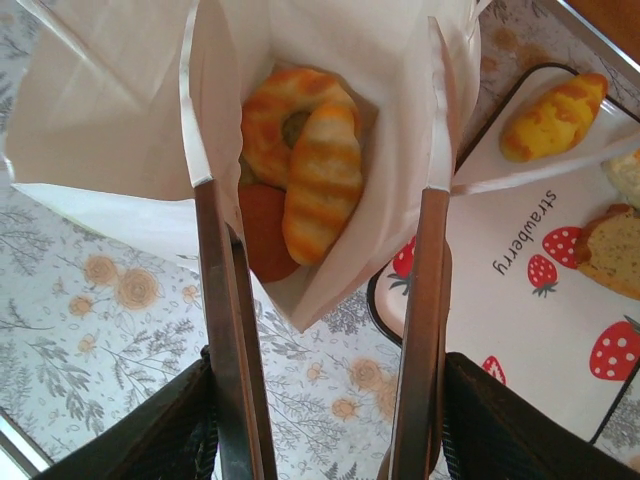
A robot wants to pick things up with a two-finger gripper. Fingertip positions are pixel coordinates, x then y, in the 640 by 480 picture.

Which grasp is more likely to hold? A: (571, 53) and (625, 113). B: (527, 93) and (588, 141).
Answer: B

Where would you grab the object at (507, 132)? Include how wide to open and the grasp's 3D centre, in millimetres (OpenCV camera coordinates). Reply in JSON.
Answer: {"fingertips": [[524, 96], [581, 151]], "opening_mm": 84, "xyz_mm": [248, -129, 414]}

